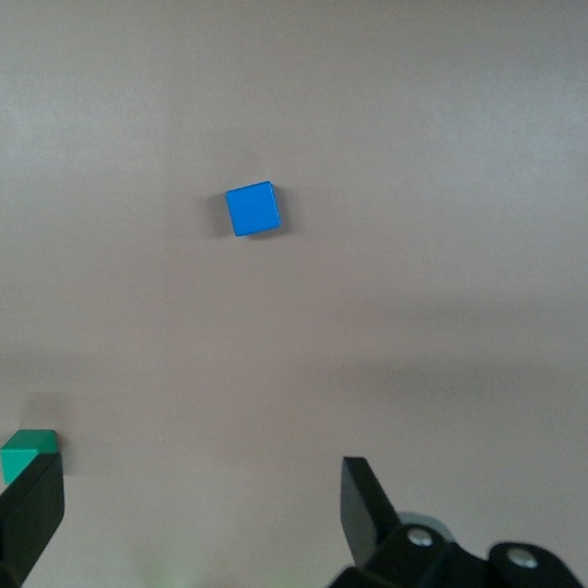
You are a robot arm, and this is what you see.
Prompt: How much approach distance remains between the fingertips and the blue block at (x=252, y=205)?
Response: 35.4 centimetres

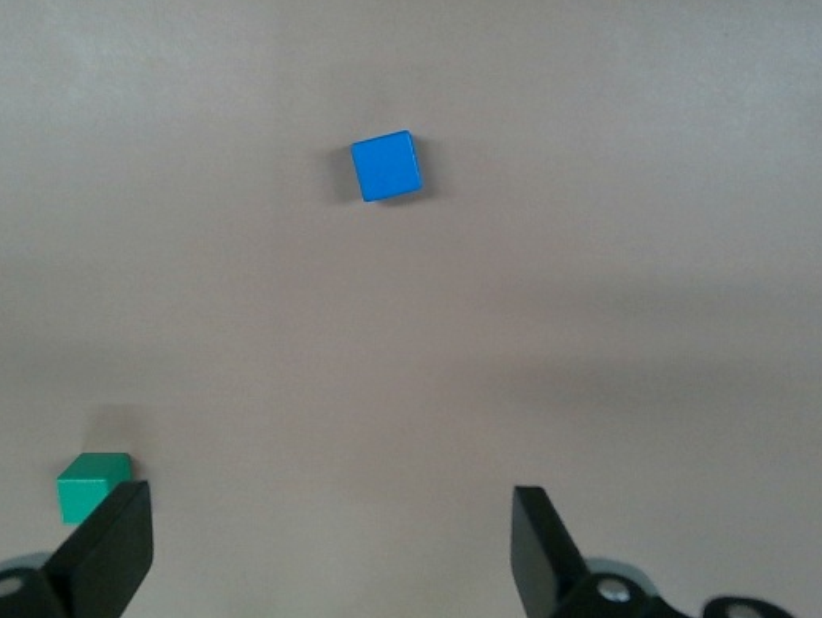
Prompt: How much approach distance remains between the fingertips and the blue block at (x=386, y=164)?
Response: 35.6 centimetres

